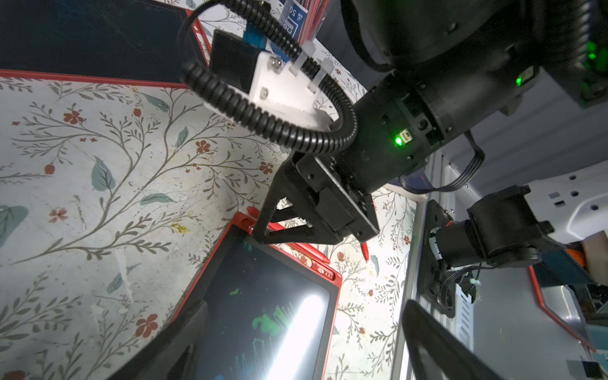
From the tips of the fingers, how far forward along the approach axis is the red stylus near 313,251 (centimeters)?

13.0 centimeters

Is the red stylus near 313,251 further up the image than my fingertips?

yes

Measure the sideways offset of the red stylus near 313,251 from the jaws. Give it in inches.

right 0.5 inches

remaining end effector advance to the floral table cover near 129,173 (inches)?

4.6 inches

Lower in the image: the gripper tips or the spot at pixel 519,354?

the spot at pixel 519,354

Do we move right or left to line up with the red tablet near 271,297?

left

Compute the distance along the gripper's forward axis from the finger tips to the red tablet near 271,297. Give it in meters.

0.077 meters

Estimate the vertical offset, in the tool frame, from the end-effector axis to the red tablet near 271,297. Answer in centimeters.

down 9.1 centimeters

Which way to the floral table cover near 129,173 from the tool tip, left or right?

left

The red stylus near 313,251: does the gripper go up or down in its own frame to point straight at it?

down

